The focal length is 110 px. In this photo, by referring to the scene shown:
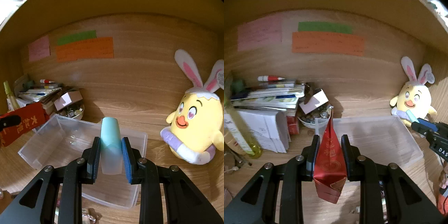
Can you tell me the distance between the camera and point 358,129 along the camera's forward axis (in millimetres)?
302

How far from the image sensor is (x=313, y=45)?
240 millimetres

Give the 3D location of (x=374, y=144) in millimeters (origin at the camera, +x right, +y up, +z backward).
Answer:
(119, -99, -299)

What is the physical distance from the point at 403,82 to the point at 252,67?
569 mm

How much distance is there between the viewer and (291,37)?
8.27 inches

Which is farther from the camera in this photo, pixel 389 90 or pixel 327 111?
pixel 389 90

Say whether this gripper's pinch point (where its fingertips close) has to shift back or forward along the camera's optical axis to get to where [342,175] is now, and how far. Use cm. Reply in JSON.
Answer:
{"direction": "back", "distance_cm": 6.6}

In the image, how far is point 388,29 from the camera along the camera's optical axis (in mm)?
236

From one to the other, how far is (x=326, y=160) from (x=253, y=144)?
0.238 m

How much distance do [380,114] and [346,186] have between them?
12.54 inches

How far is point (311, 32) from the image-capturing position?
0.214 metres

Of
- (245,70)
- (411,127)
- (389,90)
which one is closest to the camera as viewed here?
(411,127)

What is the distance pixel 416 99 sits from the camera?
0.300 meters

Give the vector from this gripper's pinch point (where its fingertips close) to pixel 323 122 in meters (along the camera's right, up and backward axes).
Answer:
(-0.023, 0.008, -0.128)

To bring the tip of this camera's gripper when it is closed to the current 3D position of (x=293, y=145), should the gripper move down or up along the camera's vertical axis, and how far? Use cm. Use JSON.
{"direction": "down", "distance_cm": 5.9}

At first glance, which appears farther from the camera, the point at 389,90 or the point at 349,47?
the point at 389,90

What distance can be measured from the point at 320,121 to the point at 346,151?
0.564ft

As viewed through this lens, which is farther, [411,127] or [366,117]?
[366,117]

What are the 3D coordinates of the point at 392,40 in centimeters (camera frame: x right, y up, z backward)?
(19.9, 24.4, -26.1)

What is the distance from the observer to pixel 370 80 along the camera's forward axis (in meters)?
0.350

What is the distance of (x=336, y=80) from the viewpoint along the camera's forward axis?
0.324m

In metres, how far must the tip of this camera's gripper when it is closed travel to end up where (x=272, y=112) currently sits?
0.122

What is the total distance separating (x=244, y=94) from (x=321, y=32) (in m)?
0.253

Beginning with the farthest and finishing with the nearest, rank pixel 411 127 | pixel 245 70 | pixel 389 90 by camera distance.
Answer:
1. pixel 389 90
2. pixel 245 70
3. pixel 411 127

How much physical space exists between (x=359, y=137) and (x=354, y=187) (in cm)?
15.5

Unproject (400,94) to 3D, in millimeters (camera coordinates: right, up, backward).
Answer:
(270, 72, -380)

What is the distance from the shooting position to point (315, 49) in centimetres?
24.9
